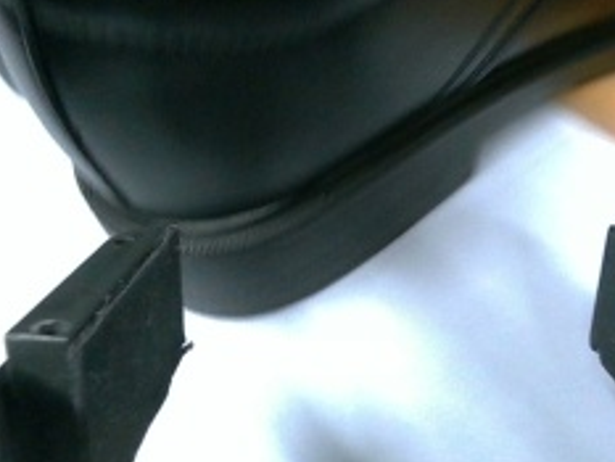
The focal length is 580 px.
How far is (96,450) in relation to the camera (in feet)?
0.226

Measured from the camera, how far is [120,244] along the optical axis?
0.282ft

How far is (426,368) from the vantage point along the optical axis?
13.7 centimetres

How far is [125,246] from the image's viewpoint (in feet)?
0.277

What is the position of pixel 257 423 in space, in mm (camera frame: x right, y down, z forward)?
(-12, 45, 137)

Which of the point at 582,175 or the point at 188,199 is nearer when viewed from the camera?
the point at 188,199

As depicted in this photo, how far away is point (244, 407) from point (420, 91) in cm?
8.4

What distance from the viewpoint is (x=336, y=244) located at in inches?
5.61

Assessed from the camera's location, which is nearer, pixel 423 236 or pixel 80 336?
pixel 80 336

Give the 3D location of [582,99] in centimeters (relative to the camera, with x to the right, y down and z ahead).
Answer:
(8.0, -3.9, 16.3)

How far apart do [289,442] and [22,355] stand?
3.24 inches

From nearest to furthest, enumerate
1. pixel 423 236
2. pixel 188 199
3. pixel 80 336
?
pixel 80 336, pixel 188 199, pixel 423 236

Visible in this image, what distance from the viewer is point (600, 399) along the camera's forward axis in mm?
127

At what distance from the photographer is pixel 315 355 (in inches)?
5.63

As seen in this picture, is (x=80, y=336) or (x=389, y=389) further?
(x=389, y=389)

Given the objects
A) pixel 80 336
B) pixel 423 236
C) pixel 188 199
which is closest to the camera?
pixel 80 336

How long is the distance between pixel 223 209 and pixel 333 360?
48mm

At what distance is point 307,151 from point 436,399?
0.212 feet

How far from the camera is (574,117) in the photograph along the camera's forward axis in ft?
0.548

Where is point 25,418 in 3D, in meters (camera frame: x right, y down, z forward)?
(-0.031, 0.021, 0.066)

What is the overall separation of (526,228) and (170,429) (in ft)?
0.340

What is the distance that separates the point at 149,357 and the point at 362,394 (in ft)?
0.221

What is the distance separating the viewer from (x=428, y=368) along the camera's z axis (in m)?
0.137
